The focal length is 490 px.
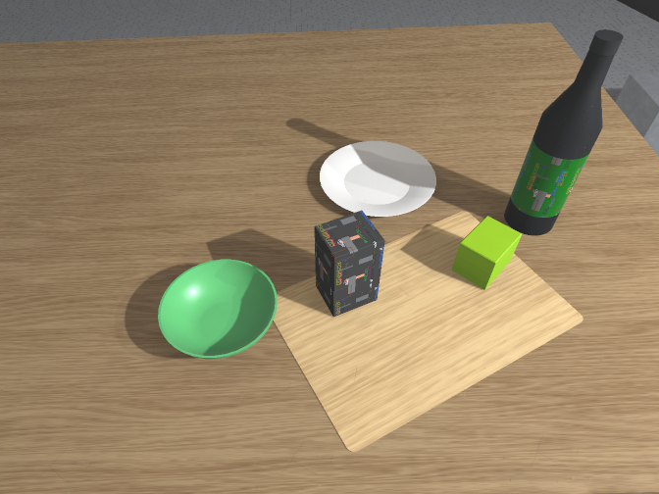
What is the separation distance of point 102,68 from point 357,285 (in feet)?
2.956

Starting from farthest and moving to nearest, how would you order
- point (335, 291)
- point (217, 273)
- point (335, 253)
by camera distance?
point (217, 273)
point (335, 291)
point (335, 253)

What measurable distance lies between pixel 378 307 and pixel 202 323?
245 millimetres

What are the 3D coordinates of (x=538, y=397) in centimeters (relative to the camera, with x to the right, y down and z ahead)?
(25.3, 18.3, 60.2)

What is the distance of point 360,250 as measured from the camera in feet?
1.938

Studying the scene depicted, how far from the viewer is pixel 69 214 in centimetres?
80.9

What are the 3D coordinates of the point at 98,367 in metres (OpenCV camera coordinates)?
(-0.302, 0.157, 0.621)

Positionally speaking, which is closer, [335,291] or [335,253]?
[335,253]

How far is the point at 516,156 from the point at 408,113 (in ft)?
0.761

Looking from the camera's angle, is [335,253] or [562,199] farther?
[562,199]

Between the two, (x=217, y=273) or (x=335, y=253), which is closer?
(x=335, y=253)

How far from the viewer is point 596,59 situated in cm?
58.9

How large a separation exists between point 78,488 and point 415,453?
37.6 centimetres

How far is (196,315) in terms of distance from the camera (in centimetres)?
66.9

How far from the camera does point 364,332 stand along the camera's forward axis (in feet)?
2.159

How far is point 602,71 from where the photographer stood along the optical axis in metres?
0.597

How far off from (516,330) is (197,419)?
0.428m

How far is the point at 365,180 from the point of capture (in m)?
0.861

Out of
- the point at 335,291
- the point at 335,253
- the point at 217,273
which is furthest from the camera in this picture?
the point at 217,273

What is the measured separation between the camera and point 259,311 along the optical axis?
666 mm

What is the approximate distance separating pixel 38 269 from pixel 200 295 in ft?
0.890

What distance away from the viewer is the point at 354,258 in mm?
597

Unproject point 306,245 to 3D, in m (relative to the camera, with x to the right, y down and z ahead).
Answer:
(-0.037, -0.002, 0.764)
